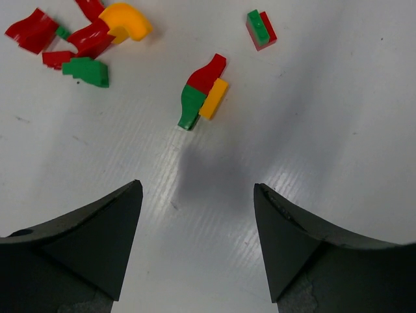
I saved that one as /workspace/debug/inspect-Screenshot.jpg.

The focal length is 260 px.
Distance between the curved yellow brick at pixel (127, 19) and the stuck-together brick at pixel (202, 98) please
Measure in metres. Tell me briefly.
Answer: Best guess: 0.08 meters.
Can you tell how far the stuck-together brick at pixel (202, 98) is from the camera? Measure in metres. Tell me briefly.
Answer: Roughly 0.20 meters from the viewpoint.
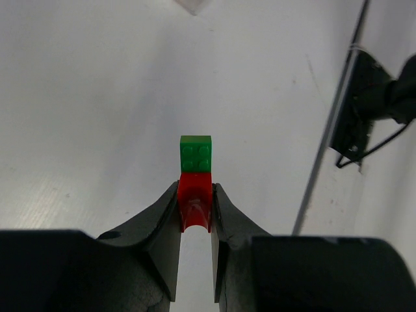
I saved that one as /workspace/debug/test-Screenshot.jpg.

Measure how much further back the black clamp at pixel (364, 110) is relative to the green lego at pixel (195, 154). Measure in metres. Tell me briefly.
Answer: Around 0.31 meters, I think.
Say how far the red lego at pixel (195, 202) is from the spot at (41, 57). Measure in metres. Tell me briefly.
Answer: About 0.26 meters.
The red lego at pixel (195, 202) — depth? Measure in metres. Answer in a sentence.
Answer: It's about 0.11 meters away.
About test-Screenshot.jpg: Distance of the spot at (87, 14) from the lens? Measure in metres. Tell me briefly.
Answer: Depth: 0.28 meters.
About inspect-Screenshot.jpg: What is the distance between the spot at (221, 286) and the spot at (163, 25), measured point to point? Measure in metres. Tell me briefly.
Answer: approx 0.23 meters
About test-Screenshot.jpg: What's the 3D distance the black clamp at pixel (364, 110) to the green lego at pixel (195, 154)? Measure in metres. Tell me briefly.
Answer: Roughly 0.42 meters in a straight line.
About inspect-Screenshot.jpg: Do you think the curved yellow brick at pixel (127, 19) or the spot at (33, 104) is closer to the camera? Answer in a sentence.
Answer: It looks like the curved yellow brick at pixel (127, 19) is nearer.
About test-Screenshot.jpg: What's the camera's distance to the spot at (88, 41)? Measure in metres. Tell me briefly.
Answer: 0.28 meters, roughly.
